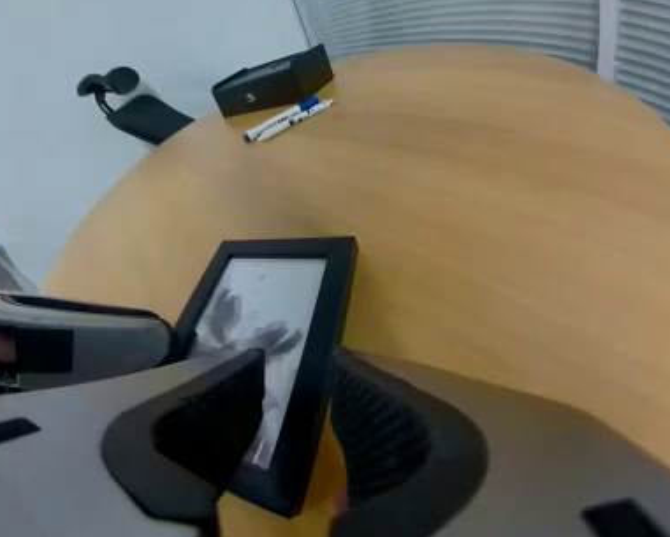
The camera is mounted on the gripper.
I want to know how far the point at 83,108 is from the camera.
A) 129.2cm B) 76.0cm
B)
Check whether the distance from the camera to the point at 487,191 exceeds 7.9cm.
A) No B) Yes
B)
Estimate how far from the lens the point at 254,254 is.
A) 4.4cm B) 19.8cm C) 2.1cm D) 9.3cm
B)
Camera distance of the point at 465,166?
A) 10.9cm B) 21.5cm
B)
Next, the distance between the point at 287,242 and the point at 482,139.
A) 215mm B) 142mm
A)
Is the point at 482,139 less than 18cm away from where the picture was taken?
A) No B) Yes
A)
